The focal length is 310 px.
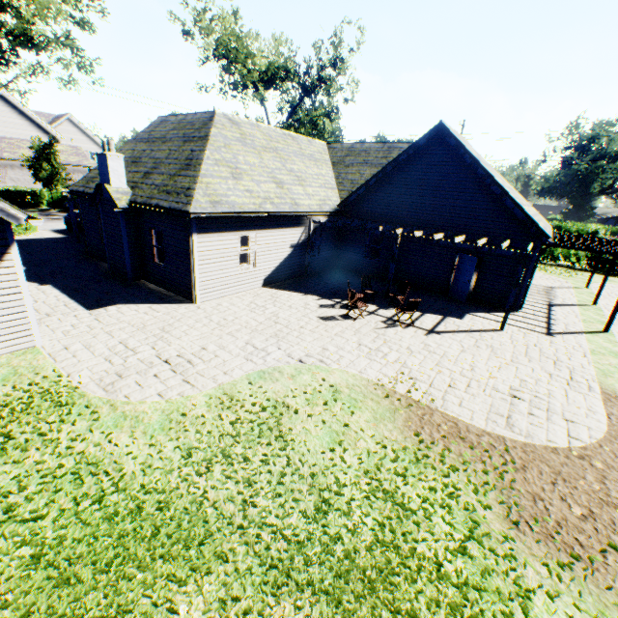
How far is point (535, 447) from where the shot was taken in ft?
20.7

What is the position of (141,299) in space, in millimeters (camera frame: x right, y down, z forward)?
(-6494, -356, 11977)

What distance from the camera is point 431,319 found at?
41.3 feet

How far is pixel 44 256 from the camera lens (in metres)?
16.6

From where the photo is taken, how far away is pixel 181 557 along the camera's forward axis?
3914 millimetres

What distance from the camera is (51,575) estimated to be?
3.62m

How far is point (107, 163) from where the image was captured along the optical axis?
12.4 meters

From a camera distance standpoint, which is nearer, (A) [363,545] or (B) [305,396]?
(A) [363,545]

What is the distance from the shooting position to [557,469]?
5805 millimetres

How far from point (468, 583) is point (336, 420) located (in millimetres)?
3214

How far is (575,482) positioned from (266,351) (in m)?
7.20

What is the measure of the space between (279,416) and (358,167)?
18.3 metres

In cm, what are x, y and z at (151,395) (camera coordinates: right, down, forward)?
(-348, 191, 682)

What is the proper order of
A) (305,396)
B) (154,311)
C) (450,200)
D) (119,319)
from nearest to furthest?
(305,396)
(119,319)
(154,311)
(450,200)

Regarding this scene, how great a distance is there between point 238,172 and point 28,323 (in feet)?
31.2

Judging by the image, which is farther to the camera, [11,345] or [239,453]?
[11,345]

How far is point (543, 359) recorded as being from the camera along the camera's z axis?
32.8 feet

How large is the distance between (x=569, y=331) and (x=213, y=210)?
14.8 meters

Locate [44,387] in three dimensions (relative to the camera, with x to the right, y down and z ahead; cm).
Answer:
(-580, 173, 678)

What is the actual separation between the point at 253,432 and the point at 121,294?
31.2 feet

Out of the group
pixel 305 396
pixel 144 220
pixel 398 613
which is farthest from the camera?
pixel 144 220

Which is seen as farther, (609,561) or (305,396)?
(305,396)

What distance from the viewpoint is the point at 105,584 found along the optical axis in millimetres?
3600
